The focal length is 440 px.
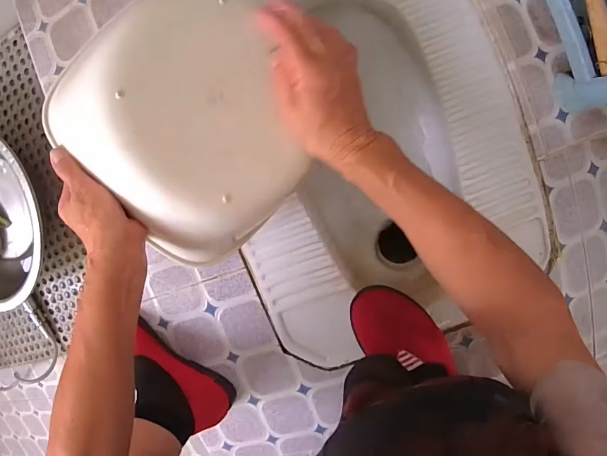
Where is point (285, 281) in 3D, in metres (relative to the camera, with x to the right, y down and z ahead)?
(-0.022, 0.066, 0.532)

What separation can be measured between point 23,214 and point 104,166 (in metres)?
0.423

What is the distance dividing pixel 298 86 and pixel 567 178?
351 mm

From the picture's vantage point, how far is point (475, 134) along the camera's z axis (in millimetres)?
469

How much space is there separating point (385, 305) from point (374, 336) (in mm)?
39

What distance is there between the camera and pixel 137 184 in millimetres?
349

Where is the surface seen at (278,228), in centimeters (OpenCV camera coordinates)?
(-3.0, 0.0, 51.9)

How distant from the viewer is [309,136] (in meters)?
0.368

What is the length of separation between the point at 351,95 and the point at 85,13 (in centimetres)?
37.3

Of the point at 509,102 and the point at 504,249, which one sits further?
the point at 509,102

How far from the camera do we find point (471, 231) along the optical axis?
34.0 centimetres

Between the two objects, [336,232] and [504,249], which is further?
[336,232]

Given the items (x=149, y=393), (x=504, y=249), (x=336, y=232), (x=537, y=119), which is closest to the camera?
(x=504, y=249)

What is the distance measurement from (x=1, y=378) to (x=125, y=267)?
715 millimetres

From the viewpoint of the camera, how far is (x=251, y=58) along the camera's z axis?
361 mm

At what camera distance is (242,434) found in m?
0.591

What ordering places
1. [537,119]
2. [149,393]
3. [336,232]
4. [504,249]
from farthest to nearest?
[336,232], [149,393], [537,119], [504,249]

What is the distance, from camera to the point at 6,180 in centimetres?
62.2

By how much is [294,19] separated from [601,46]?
319mm

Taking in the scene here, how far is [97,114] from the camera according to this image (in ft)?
1.106

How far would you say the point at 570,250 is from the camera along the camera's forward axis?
478mm

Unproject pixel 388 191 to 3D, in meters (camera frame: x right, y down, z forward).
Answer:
(0.071, -0.030, 0.358)
